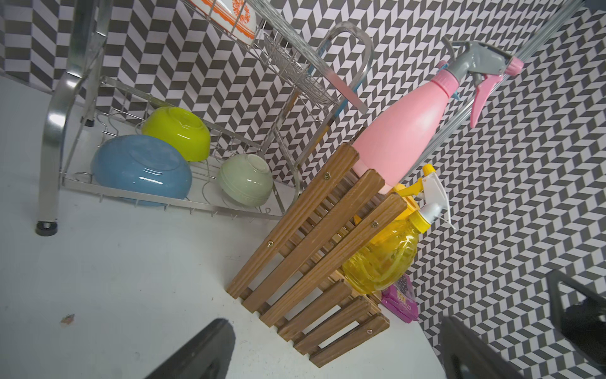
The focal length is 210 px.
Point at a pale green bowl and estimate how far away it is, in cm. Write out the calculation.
Pixel: (245, 180)
Endpoints: (233, 199), (260, 157)
Size in pixels = sqrt((260 - 233)^2 + (199 - 157)^2) = 50 px
Real size ≈ 10.0 cm
Depth = focal length * real size / size in pixels = 210 * 10.0 / 50 = 42.0 cm
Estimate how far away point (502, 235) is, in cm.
66.0
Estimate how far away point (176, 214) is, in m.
0.379
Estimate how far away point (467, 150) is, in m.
0.776
